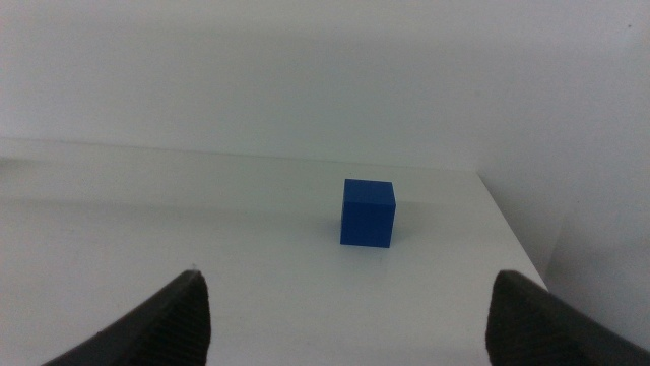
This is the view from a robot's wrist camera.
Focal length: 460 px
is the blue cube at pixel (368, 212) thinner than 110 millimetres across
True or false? true
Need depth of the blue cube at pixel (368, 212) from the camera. roughly 0.441 metres
